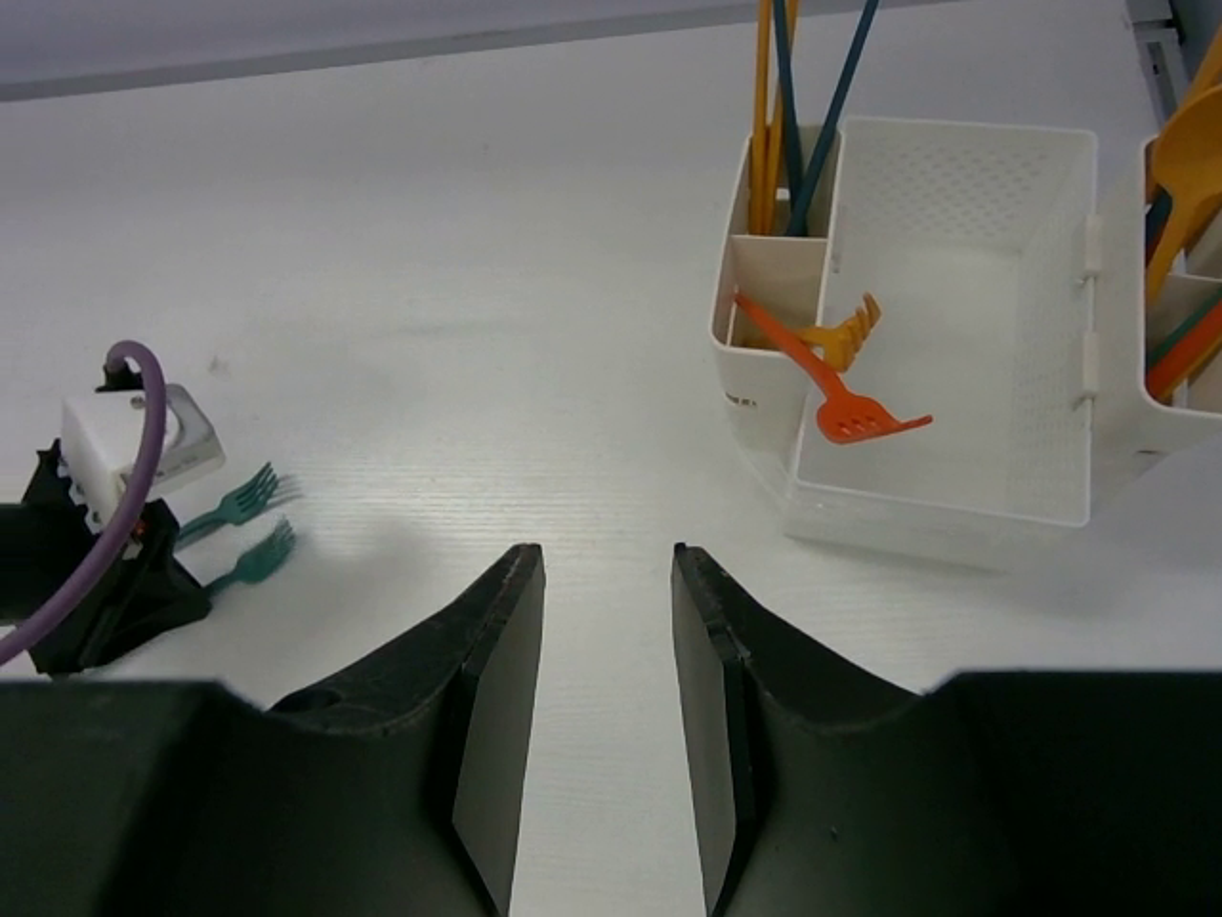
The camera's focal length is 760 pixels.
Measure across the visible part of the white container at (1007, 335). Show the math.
True size ≈ 22.6 cm
Edge pixels: (883, 118), (1019, 556)
Apparent size = √((1019 - 883)² + (556 - 118)²) = 459 px
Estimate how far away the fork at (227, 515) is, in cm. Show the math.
True size ≈ 7.0 cm
Edge pixels: (189, 544), (277, 478)
Apparent size = √((277 - 189)² + (544 - 478)²) = 110 px
Depth = focal length · true size / apparent size = 760 · 7.0 / 110 = 48.4 cm
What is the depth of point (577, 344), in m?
0.47
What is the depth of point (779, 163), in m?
0.36
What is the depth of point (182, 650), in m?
0.45
